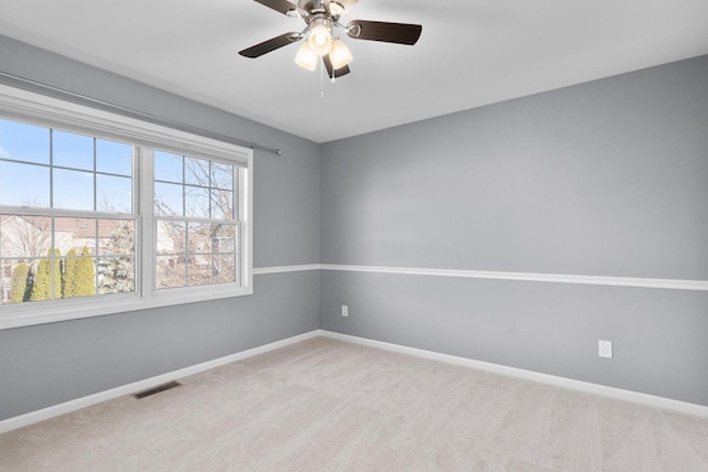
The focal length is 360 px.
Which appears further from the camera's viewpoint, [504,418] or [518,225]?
[518,225]

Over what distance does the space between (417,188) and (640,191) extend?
1.91m

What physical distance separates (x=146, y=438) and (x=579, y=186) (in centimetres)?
365

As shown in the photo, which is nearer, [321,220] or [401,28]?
[401,28]

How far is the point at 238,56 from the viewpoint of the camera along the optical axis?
261cm

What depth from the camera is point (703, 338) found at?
2.49 meters

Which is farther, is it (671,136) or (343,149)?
(343,149)

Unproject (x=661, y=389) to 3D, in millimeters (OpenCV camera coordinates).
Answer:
(2255, 1127, 2591)

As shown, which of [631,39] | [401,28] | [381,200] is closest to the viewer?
[401,28]

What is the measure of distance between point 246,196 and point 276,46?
2022 millimetres

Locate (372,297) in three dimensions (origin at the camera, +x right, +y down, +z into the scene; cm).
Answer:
(22, 72, 419)

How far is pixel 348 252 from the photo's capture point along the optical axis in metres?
4.45

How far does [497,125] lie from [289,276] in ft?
9.04

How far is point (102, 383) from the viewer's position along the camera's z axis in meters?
2.69

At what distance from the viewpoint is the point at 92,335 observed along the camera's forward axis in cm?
266

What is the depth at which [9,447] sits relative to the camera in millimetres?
2090

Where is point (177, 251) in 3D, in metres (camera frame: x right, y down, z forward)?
(-1.63, 0.15, 3.32)

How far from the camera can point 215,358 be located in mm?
3446

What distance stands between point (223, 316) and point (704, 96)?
14.0 feet

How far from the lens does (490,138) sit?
11.2 ft

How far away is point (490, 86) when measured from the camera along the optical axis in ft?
9.94

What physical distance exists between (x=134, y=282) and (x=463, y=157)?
320cm

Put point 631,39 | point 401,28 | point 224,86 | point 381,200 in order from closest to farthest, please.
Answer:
point 401,28, point 631,39, point 224,86, point 381,200
